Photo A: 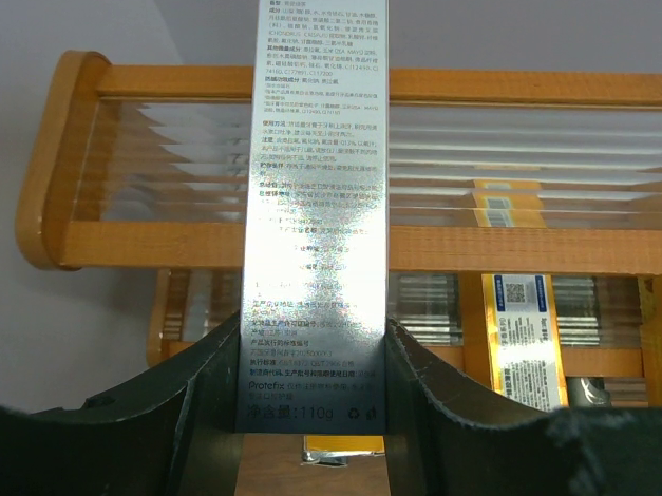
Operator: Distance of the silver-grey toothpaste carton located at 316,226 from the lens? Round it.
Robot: 12 centimetres
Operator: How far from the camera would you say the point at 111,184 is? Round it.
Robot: 19 centimetres
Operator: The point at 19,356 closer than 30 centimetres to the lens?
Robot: Yep
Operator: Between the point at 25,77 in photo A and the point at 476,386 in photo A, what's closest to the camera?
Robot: The point at 476,386 in photo A
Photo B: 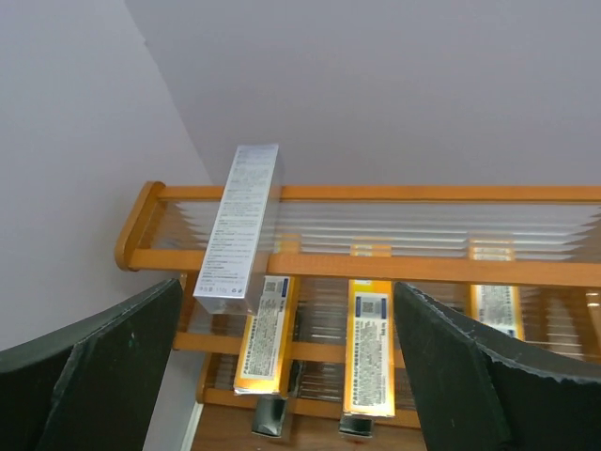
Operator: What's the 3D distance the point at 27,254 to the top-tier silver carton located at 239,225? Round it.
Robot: 17 centimetres
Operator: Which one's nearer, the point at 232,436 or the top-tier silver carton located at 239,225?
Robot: The top-tier silver carton located at 239,225
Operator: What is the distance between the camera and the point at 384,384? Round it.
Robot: 35 centimetres
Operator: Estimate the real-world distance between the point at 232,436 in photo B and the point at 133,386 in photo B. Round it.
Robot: 49 centimetres
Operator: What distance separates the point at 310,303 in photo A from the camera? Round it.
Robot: 12 centimetres
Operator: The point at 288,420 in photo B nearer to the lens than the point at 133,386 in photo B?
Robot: Nope
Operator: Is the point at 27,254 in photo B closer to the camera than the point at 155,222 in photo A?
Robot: Nope
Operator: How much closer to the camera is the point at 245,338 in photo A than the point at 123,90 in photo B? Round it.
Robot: 27 centimetres
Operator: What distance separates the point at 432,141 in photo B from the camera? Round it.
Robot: 47 centimetres
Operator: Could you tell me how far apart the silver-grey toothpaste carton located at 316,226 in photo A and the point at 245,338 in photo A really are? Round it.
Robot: 4 centimetres
